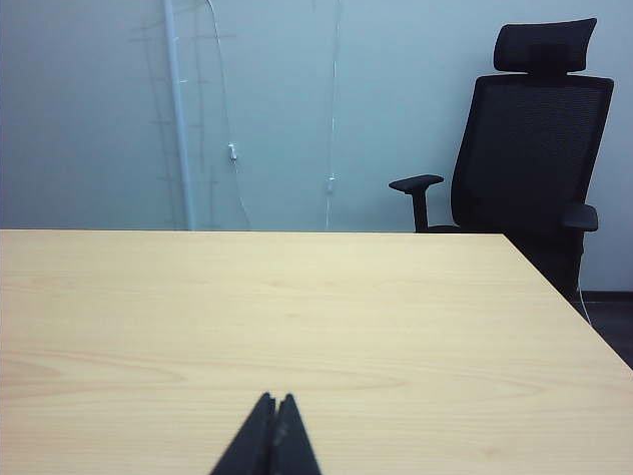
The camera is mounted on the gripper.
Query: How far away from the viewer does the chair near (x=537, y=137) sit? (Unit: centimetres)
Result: Approx. 145.6 cm.
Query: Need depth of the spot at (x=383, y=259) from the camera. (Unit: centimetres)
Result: Approx. 64.0 cm.
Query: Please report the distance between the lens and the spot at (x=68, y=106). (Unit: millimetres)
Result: Approx. 1847 mm.
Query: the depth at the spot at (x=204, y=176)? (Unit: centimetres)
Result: Approx. 192.8 cm.
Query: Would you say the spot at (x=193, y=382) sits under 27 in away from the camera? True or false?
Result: True.
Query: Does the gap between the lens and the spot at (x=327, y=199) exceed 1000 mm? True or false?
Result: True.
